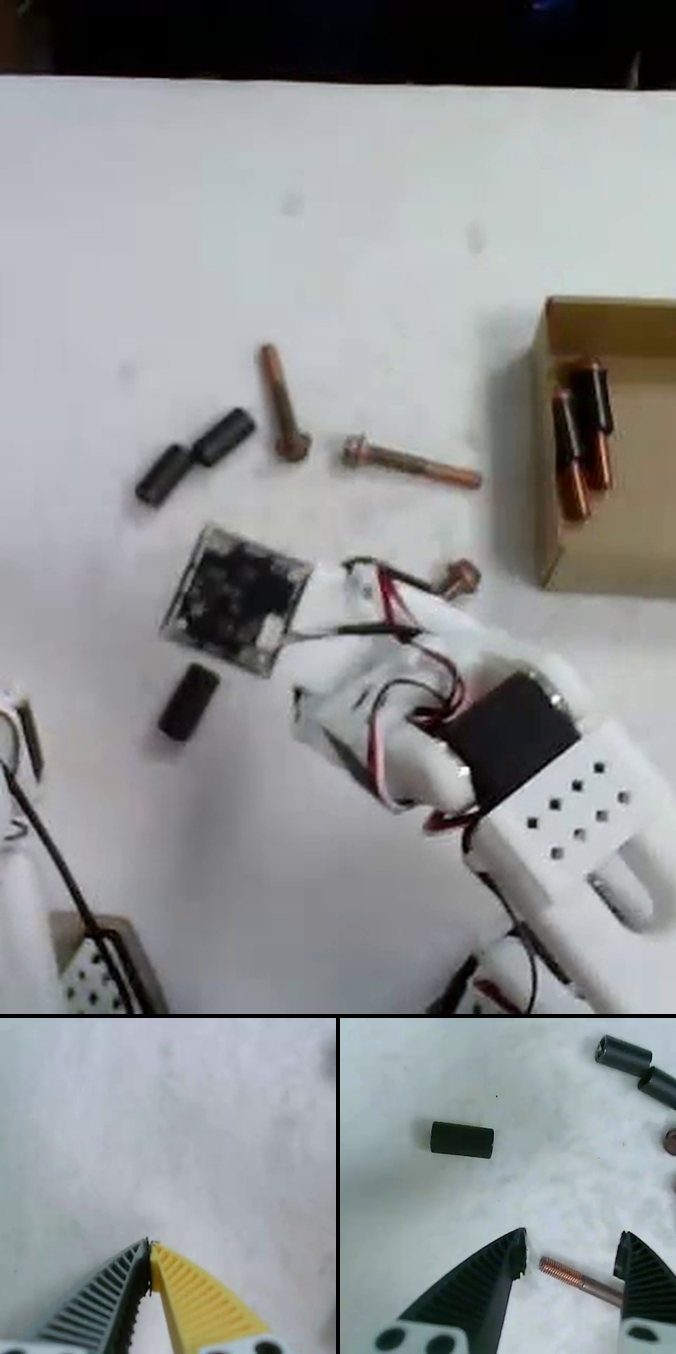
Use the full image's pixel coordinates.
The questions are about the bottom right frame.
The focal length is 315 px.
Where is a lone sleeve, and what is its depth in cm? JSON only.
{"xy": [462, 1140], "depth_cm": 17.1}
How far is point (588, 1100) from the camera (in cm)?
20.8
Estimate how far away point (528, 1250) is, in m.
0.191
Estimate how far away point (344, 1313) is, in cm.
16.2
